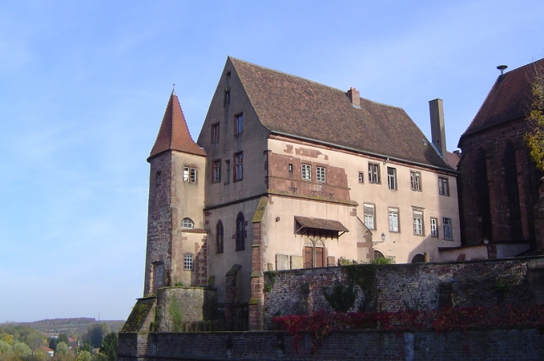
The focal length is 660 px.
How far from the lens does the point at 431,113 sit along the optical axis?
49.0 m

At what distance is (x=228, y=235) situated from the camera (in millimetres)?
36925

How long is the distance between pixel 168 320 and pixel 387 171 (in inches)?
646

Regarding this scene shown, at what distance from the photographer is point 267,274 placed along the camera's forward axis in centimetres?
3261

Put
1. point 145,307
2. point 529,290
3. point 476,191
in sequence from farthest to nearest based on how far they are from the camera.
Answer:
point 476,191 > point 145,307 > point 529,290

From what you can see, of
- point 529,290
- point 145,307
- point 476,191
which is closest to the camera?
point 529,290

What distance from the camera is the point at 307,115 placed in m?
39.9

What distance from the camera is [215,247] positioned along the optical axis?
37.8m

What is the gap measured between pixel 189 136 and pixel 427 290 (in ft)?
61.6

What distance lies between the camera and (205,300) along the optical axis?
36411mm

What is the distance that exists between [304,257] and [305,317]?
8.07m

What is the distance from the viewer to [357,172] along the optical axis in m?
39.6

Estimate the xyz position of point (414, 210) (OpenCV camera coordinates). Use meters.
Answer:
(9.17, 1.93, 42.16)

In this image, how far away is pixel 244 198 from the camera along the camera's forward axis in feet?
119

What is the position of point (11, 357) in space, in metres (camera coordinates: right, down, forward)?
(-19.63, 13.32, 49.35)

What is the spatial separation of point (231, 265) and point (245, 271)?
137cm

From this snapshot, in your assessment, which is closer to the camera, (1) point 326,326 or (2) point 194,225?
(1) point 326,326

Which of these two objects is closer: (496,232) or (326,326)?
(326,326)

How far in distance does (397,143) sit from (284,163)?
1124 cm

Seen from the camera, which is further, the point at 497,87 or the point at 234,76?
the point at 497,87

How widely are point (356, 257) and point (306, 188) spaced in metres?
5.10

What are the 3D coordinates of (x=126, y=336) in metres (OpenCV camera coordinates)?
(-8.03, 8.58, 36.06)

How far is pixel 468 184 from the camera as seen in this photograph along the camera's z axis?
4535cm
